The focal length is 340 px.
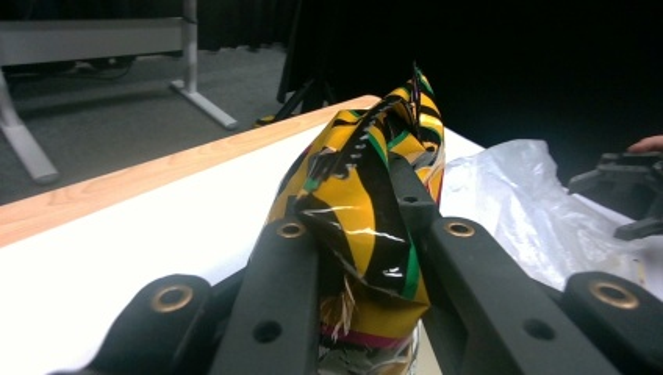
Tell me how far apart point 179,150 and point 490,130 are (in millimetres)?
1248

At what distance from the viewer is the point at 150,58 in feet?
6.764

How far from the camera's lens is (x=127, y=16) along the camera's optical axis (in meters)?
1.780

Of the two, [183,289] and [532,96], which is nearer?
[183,289]

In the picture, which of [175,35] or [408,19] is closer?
[408,19]

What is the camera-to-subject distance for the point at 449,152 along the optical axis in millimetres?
575

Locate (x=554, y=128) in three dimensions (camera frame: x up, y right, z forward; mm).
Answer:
(188, 710, 1074)

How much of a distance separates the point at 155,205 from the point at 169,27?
155.2cm

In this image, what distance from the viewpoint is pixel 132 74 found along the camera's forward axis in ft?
6.109

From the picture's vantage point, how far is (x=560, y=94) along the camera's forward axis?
103.6 centimetres

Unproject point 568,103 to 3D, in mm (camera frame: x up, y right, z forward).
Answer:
(257, 725, 1031)

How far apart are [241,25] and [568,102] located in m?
2.111

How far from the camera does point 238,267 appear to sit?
297mm

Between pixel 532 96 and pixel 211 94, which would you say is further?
pixel 211 94

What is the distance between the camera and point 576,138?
1041 millimetres

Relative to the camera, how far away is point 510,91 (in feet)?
3.700

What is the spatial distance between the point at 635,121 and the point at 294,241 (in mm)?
1234

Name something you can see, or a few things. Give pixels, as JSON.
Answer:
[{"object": "bag", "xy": [352, 164]}]
